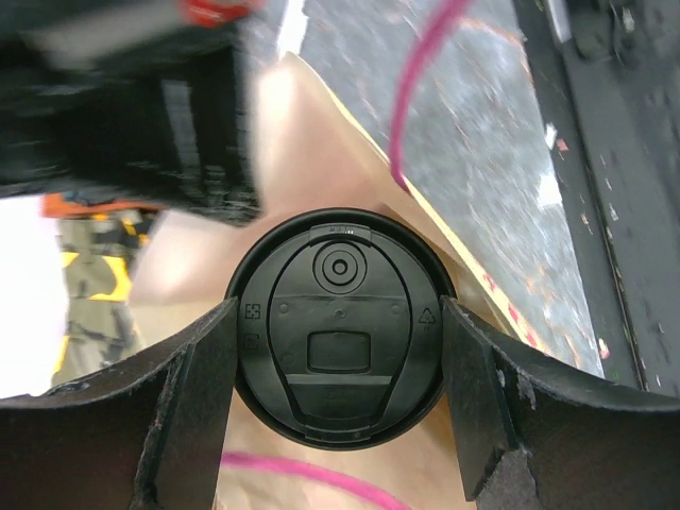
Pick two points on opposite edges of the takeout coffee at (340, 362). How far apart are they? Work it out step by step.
Real span ≈ 8.1 cm
Edge pixels: (340, 209), (340, 448)
Apparent span = 448 - 209 = 239 px
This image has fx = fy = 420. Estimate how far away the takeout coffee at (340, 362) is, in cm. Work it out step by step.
Distance = focal length × real span / apparent span = 420 × 8.1 / 239 = 14.2 cm
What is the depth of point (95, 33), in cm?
8.3
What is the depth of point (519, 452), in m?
0.082
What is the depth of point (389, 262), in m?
0.144
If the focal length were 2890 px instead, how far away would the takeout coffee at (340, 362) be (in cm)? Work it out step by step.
Distance = focal length × real span / apparent span = 2890 × 8.1 / 239 = 97.9 cm
